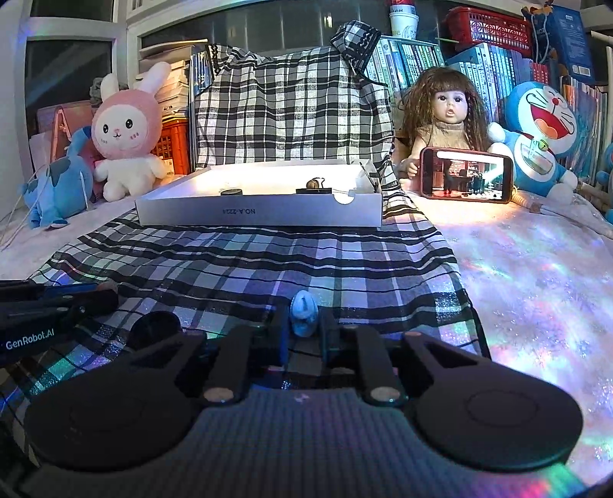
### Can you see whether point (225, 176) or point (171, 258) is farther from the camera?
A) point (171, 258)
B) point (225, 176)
B

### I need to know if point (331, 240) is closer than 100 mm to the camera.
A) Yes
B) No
B

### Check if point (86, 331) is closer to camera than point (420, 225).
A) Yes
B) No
A

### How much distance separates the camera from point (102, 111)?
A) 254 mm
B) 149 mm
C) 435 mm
C

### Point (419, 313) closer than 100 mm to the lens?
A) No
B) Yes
A

